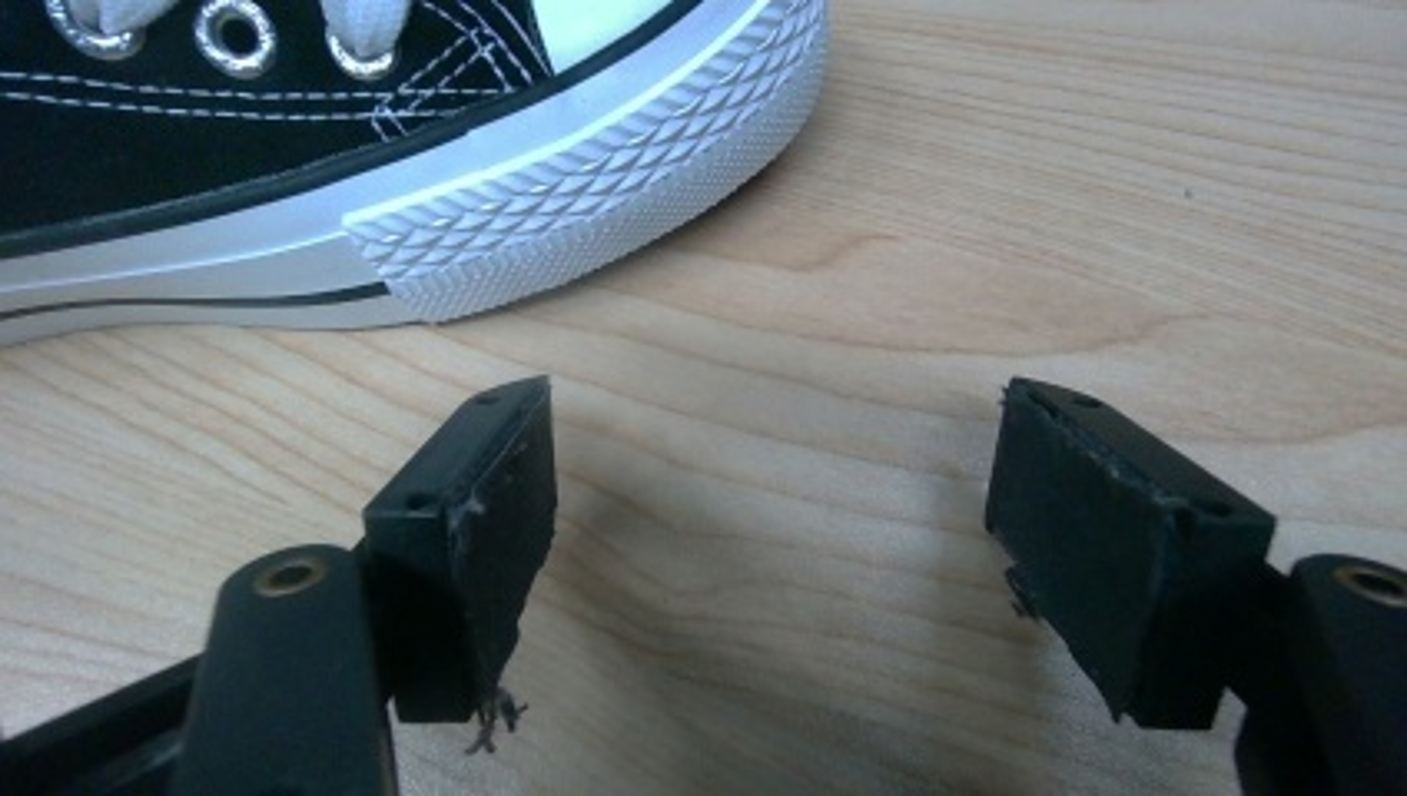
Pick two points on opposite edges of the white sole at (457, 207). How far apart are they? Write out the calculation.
True span ~ 13.2 cm
Endpoints: (152, 321), (821, 72)
Apparent span = sqrt((821 - 152)**2 + (321 - 72)**2) = 714 px
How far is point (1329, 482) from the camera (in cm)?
10.7
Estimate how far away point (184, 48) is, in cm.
10.0
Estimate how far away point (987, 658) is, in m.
0.097
